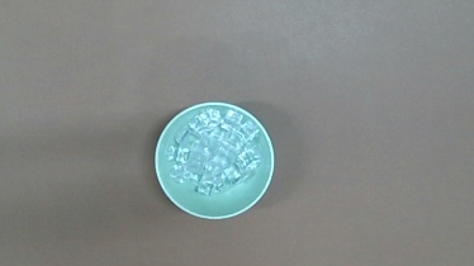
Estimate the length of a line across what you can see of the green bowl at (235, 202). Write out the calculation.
Actual size ~ 13.4 cm
Opposite edges: (155, 160), (273, 160)
Apparent size = 273 - 155 = 118 px
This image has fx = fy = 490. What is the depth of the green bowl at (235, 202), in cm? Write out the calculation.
Distance from the camera = focal length * actual size / apparent size = 490 * 13.4 / 118 = 55.6 cm
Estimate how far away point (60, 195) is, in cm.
61.4
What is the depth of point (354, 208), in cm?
61.5
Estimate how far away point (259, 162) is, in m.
0.571
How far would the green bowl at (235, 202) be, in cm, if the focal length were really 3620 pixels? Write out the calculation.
Distance from the camera = focal length * actual size / apparent size = 3620 * 13.4 / 118 = 411.1 cm
